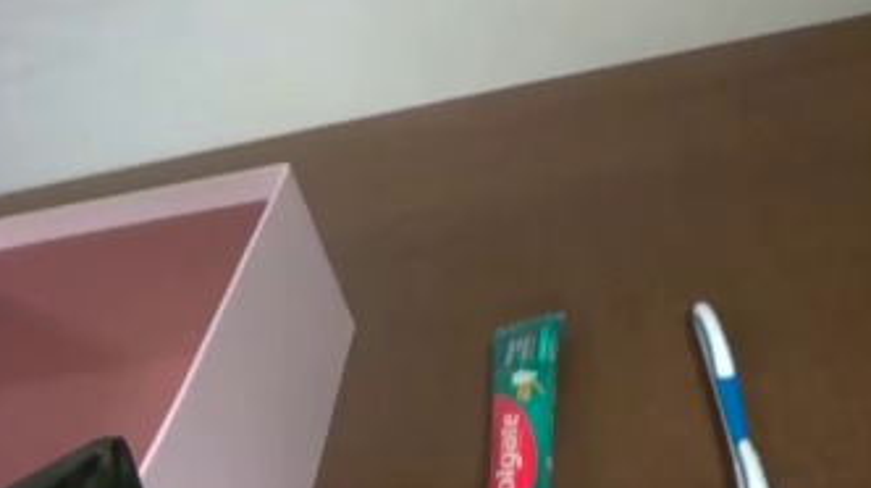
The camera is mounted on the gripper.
Operator: How far away along the pointing direction is the toothpaste tube located at (526, 342) from the gripper fingertips?
A. 22.4 cm B. 15.9 cm
Robot: A. 22.4 cm
Operator: Which direction and how far sideways to align the fingertips with the toothpaste tube located at (526, 342)? (in cm)
Robot: 1.2 cm left
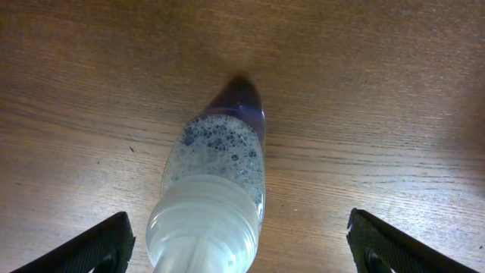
Operator: Which direction and how far sideways to align the fingertips with the bottle located at (208, 213)? (in cm)
Robot: 1.1 cm left
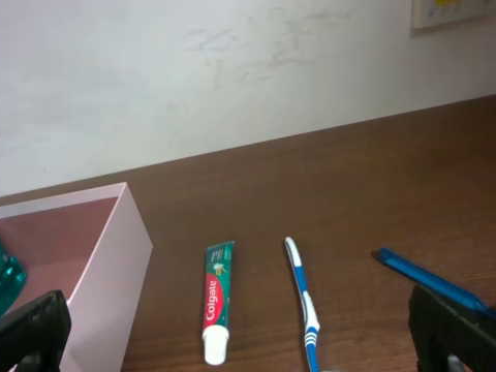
Operator: Which direction and how far sideways to align the fingertips with the blue-white toothbrush located at (311, 323)?
A. 6.3 cm left B. 6.3 cm right
Robot: B. 6.3 cm right
